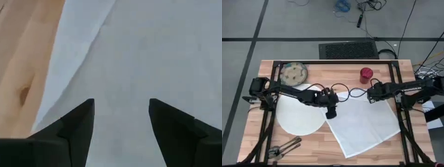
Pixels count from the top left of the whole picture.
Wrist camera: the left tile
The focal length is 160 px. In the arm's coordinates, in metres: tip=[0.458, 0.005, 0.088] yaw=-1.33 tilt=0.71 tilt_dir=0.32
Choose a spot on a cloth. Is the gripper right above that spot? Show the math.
Cloth: at (171, 47)
Spot straight below the gripper: (121, 120)
Gap right in the picture ≈ 0.069 m
Gap up in the picture ≈ 0.092 m
Picture right, in the arm's axes = (cos(yaw), sin(yaw)) = (cos(-1.33), sin(-1.33)) = (0.238, -0.971)
Picture up, in the arm's axes = (-sin(yaw), cos(yaw)) = (0.971, 0.238)
Move = gap right × picture right + gap up × picture up = 0.069 × (0.238, -0.971) + 0.092 × (0.971, 0.238) = (0.106, -0.045) m
Goal = tip + move = (0.458, 0.005) + (0.106, -0.045) = (0.564, -0.040) m
Length of the move = √(0.106² + (-0.045)²) = 0.115 m
Lined up (within 0.02 m)? 0.115 ≥ 0.02, so no
